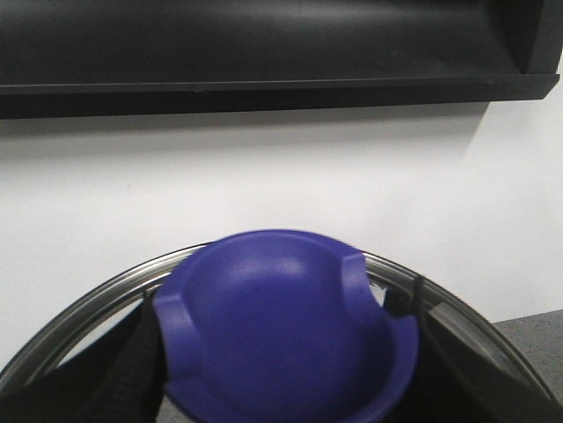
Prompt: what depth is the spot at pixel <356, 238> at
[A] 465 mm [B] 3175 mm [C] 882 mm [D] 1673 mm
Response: A

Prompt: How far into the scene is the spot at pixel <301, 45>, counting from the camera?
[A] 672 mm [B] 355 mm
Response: B

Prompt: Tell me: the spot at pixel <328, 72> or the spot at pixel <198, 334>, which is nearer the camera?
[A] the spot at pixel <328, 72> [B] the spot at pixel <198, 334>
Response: B

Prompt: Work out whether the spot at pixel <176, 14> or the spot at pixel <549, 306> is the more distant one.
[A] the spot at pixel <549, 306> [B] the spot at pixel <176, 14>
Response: A

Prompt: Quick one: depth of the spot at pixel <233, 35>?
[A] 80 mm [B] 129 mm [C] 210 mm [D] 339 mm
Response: D

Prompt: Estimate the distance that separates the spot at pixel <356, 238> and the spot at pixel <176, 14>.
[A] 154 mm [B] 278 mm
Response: B

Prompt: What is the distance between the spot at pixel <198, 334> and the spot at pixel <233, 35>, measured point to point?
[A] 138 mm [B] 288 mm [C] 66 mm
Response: B

